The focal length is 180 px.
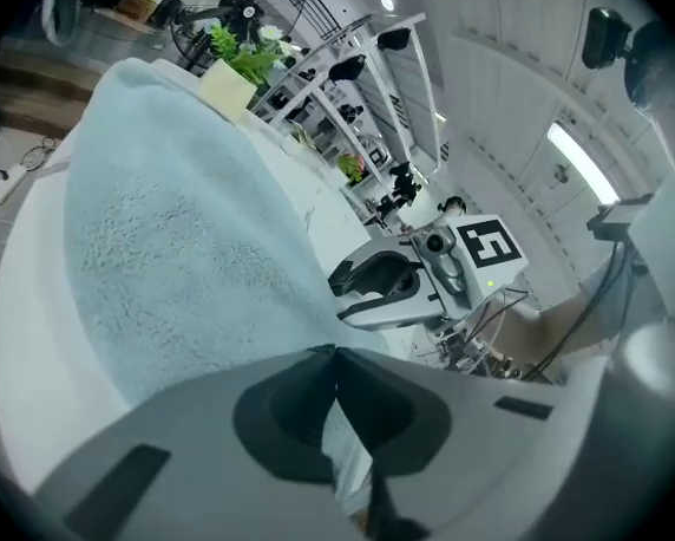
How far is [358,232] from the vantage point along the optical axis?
526 millimetres

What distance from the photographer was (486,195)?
296.6 centimetres

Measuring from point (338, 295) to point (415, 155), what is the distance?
309.0cm

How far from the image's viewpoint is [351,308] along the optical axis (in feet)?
0.49

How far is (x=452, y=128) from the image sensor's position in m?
2.12

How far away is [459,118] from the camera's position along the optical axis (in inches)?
76.23

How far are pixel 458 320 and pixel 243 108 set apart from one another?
0.47 meters

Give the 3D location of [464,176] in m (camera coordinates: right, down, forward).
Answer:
(2.973, -2.160, 3.343)

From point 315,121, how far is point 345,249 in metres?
5.50

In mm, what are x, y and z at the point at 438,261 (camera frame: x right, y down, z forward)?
(100, -8, 163)

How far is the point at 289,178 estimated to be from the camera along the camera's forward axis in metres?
0.31

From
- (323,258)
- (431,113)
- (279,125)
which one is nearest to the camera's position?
(323,258)

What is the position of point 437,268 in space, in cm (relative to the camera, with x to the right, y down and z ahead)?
(9.8, -0.1, 16.3)

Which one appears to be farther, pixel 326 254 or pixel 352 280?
pixel 326 254

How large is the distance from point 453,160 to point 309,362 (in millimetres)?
4422

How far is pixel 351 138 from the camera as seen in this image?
1309 mm

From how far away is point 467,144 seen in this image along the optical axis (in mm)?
2337

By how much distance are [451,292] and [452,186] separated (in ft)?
17.79

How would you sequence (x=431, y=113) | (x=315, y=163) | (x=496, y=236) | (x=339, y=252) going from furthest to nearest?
(x=431, y=113) > (x=315, y=163) > (x=339, y=252) > (x=496, y=236)

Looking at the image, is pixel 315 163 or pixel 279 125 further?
pixel 279 125

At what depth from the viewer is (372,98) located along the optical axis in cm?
125.6

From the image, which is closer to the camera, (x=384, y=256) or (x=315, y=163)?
(x=384, y=256)

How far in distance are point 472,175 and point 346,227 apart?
4264 millimetres
